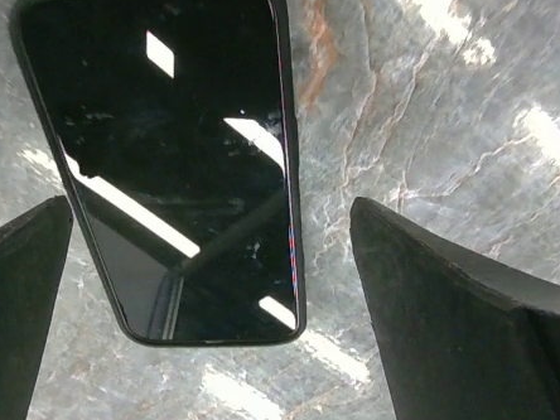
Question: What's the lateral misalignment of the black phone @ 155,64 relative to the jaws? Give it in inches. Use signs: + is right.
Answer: -0.6

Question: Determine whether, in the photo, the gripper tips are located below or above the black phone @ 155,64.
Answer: below

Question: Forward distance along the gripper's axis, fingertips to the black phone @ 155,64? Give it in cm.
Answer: 2.5

